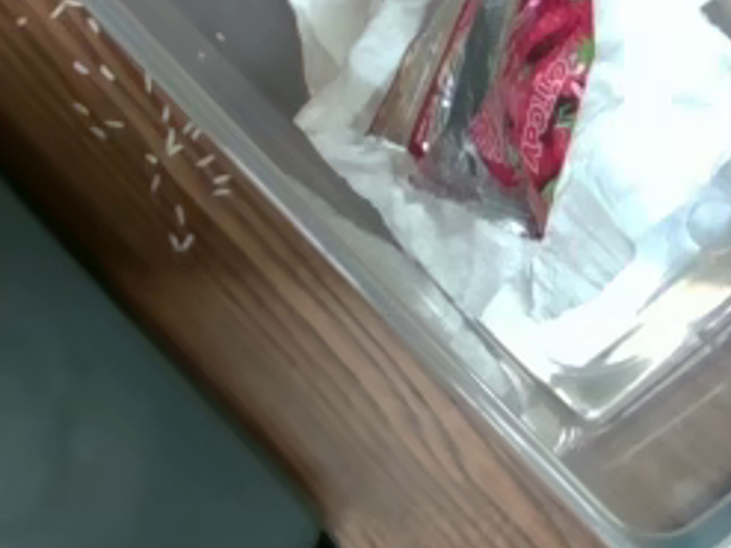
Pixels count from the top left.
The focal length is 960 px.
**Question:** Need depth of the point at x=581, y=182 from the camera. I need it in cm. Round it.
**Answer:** 32 cm

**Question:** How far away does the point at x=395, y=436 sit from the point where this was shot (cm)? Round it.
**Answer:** 35 cm

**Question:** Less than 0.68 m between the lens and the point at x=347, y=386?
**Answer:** yes

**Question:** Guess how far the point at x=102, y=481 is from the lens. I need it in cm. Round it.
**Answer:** 35 cm

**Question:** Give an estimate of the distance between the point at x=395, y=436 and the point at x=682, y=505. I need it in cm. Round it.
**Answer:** 10 cm

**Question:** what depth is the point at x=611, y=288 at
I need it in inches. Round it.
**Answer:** 13 in

